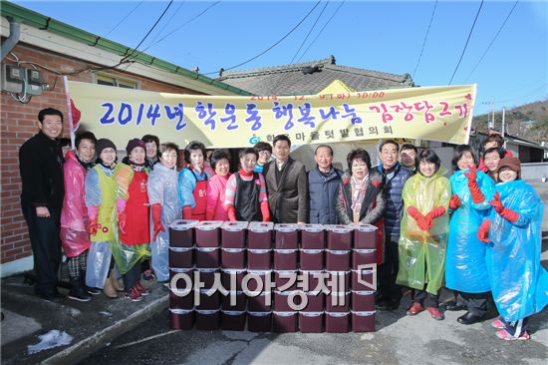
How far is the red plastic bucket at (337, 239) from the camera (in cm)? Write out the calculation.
Edges: (326, 237), (352, 237)
True span ≈ 25.8 cm
Apparent span = 352 - 326 = 26 px
Focal length ≈ 360 px
Distance = focal length × true span / apparent span = 360 × 25.8 / 26 = 357.2 cm
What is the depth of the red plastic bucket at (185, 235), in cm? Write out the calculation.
Edges: (169, 233), (195, 233)
True span ≈ 25.6 cm
Apparent span = 195 - 169 = 26 px
Distance = focal length × true span / apparent span = 360 × 25.6 / 26 = 354.5 cm
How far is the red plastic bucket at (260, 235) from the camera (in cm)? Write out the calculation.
Edges: (260, 222), (260, 249)
True span ≈ 26.7 cm
Apparent span = 249 - 222 = 27 px
Distance = focal length × true span / apparent span = 360 × 26.7 / 27 = 356.0 cm
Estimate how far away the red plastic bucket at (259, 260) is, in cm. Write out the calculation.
Edges: (247, 259), (272, 259)
True span ≈ 24.9 cm
Apparent span = 272 - 247 = 25 px
Distance = focal length × true span / apparent span = 360 × 24.9 / 25 = 358.6 cm
